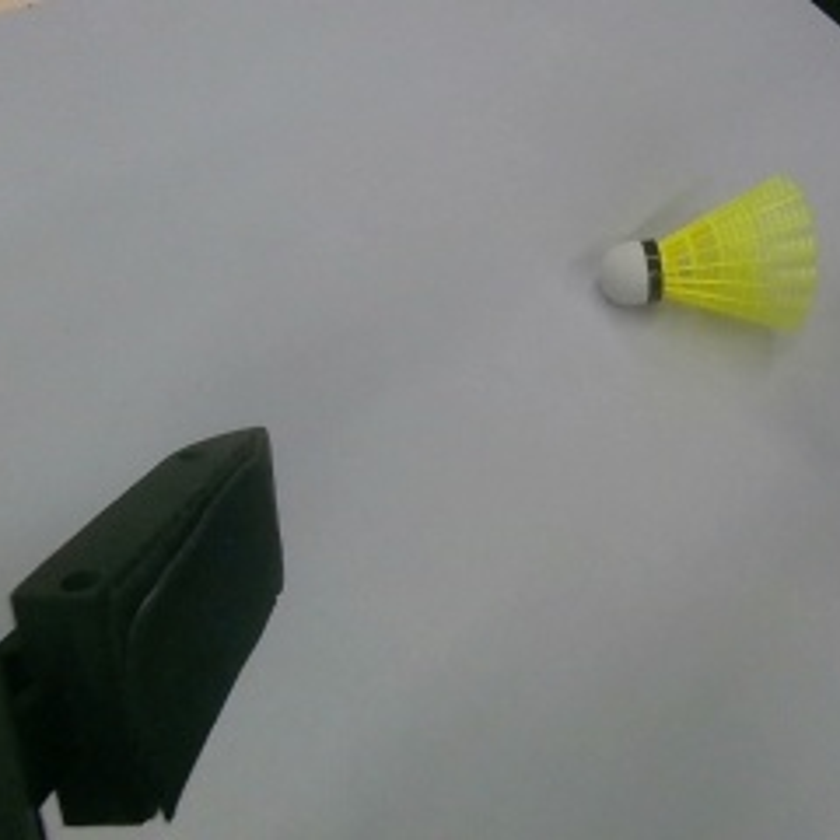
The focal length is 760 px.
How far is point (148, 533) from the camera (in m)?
0.07
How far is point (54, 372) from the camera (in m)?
0.25
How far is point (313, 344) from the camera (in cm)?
28.4
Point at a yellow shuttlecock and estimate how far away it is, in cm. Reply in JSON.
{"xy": [722, 260], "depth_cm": 30.7}
